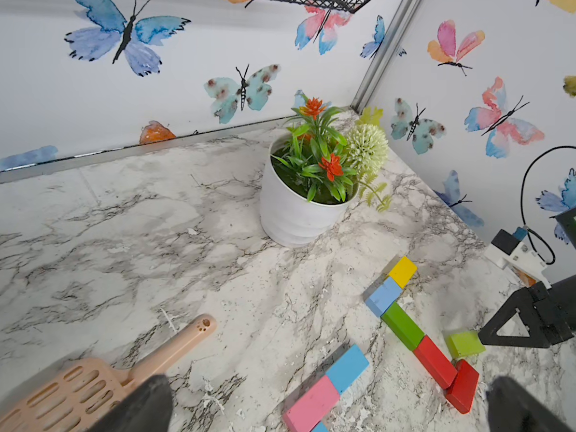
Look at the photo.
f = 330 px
- how far r the fingers from the potted plant
In millimeters, please.
- 300 mm away.
- How far apart are the fingertips and the lime-green block at pixel <395, 316> in millimeters?
- Looks like 395 mm.
